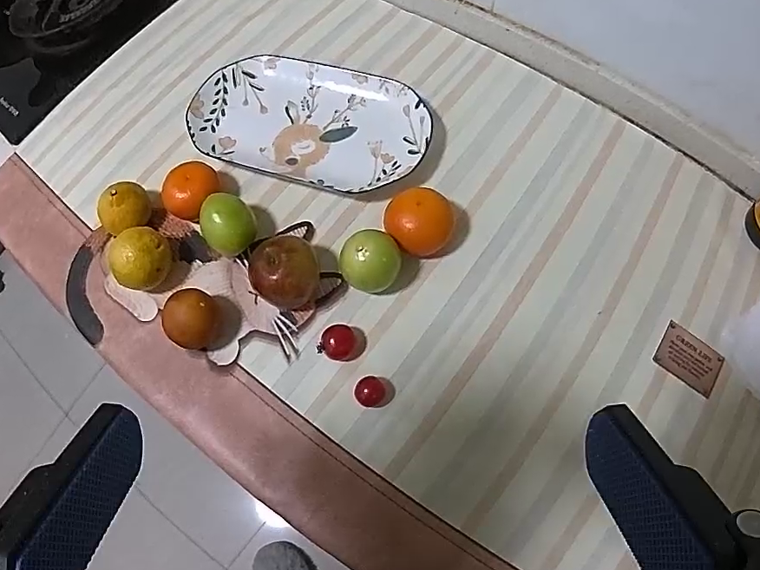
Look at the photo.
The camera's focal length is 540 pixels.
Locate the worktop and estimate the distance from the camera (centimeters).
(541,220), 52.4 cm
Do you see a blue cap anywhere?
No
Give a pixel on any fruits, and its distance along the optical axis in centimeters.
(272,255), 46.4 cm
